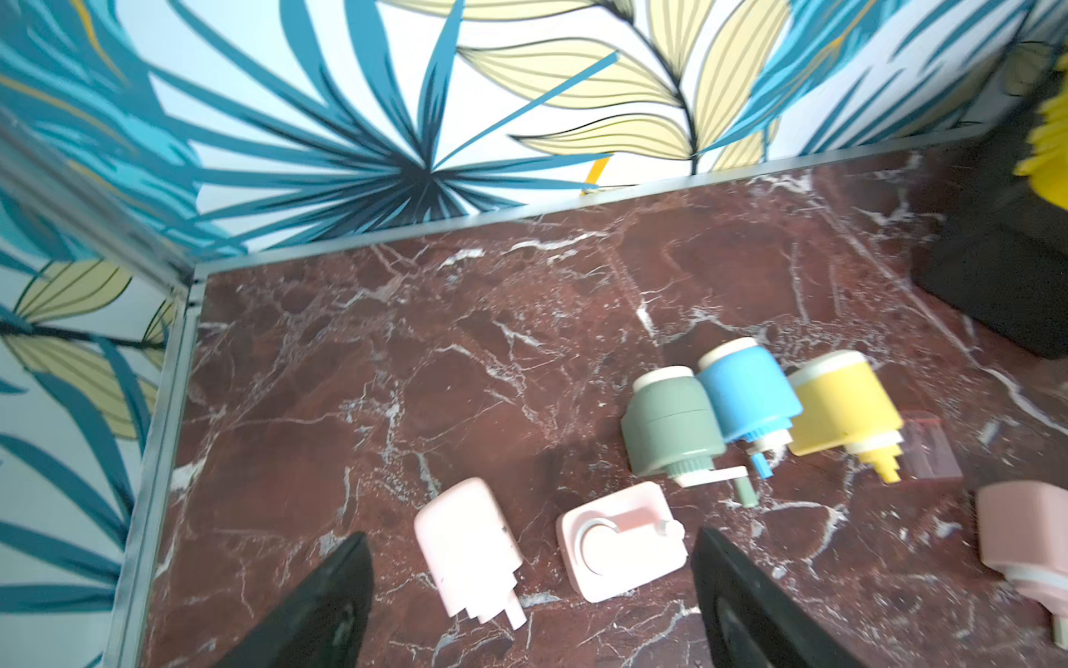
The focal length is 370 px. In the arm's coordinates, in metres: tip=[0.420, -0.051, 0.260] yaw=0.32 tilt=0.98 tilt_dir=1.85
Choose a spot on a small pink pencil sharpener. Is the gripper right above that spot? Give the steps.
Small pink pencil sharpener: at (621, 534)
Going straight down, the gripper lands at: (521, 549)
Gap right in the image: about 0.065 m
Gap up in the image: about 0.008 m
Image right, in the arm's axes = (cos(yaw), sin(yaw)) = (cos(0.32), sin(0.32)) = (0.949, 0.315)
Image up, in the arm's axes = (-sin(yaw), cos(yaw)) = (-0.315, 0.949)
Move = gap right * image right + gap up * image up = 0.065 * (0.949, 0.315) + 0.008 * (-0.315, 0.949) = (0.059, 0.028) m
Target = tip + move = (0.420, -0.051) + (0.059, 0.028) = (0.479, -0.023) m
Distance to move = sqrt(0.059^2 + 0.028^2) = 0.065 m
Lined up (within 0.02 m)? 0.065 >= 0.02, so no
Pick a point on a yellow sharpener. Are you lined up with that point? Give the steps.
Yellow sharpener: at (851, 416)
Going straight down, the gripper lands at: (521, 549)
Gap right in the image: about 0.251 m
Gap up in the image: about 0.082 m
Image right, in the arm's axes = (cos(yaw), sin(yaw)) = (cos(0.32), sin(0.32)) = (0.949, 0.315)
Image up, in the arm's axes = (-sin(yaw), cos(yaw)) = (-0.315, 0.949)
Move = gap right * image right + gap up * image up = 0.251 * (0.949, 0.315) + 0.082 * (-0.315, 0.949) = (0.212, 0.157) m
Target = tip + move = (0.420, -0.051) + (0.212, 0.157) = (0.632, 0.106) m
Distance to move = sqrt(0.212^2 + 0.157^2) = 0.264 m
Lined up (within 0.02 m)? 0.264 >= 0.02, so no
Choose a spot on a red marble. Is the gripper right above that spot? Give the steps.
Red marble: at (402, 367)
Going straight down, the gripper lands at: (521, 549)
Gap right in the image: about -0.121 m
Gap up in the image: about 0.153 m
Image right, in the arm's axes = (cos(yaw), sin(yaw)) = (cos(0.32), sin(0.32)) = (0.949, 0.315)
Image up, in the arm's axes = (-sin(yaw), cos(yaw)) = (-0.315, 0.949)
Move = gap right * image right + gap up * image up = -0.121 * (0.949, 0.315) + 0.153 * (-0.315, 0.949) = (-0.163, 0.107) m
Target = tip + move = (0.420, -0.051) + (-0.163, 0.107) = (0.257, 0.056) m
Distance to move = sqrt((-0.163)^2 + 0.107^2) = 0.195 m
Lined up (within 0.02 m)? 0.195 >= 0.02, so no
